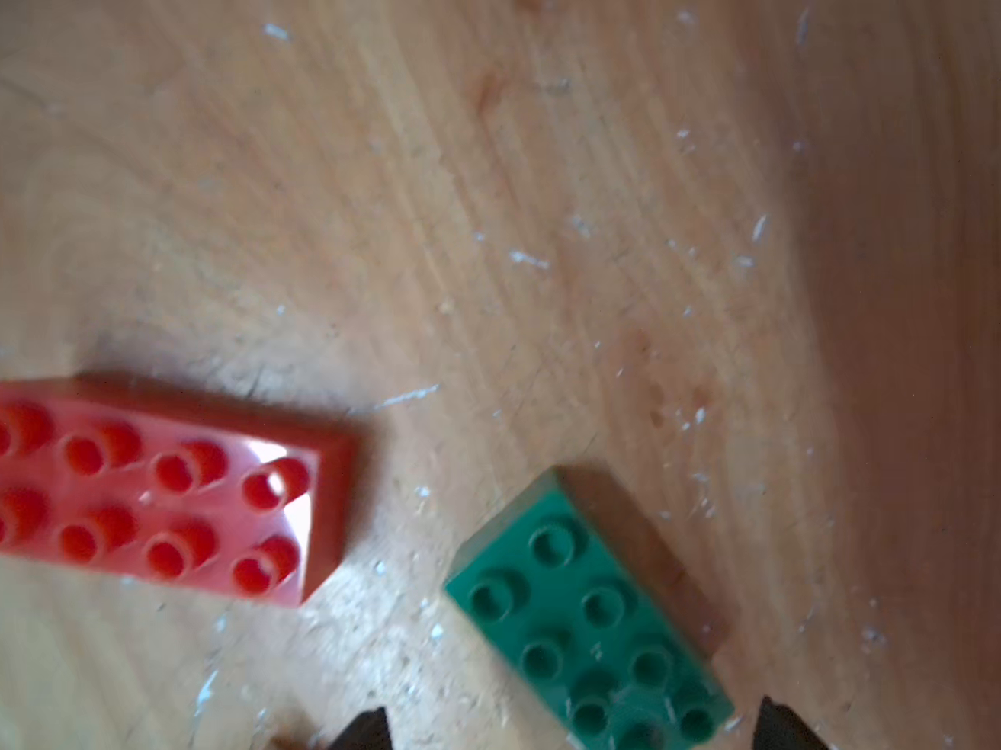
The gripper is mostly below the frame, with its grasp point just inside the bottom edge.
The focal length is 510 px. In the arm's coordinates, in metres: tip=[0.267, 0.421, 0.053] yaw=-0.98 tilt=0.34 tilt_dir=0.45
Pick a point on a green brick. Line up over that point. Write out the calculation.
Green brick: pixel (585, 630)
Where the gripper would land: (573, 696)
Error right in the picture ≈ 0.003 m
Error up in the picture ≈ 0.013 m
Picture right, in the arm's axes = (cos(yaw), sin(yaw)) = (cos(-0.98), sin(-0.98)) = (0.557, -0.830)
Picture up, in the arm's axes = (-sin(yaw), cos(yaw)) = (0.830, 0.557)
Move = error right × picture right + error up × picture up = 0.003 × (0.557, -0.830) + 0.013 × (0.830, 0.557) = (0.012, 0.005) m
Target = tip + move = (0.267, 0.421) + (0.012, 0.005) = (0.279, 0.426) m
Length of the move = √(0.012² + 0.005²) = 0.013 m
Lined up before the move (within 0.02 m)? 0.013 < 0.02, so yes
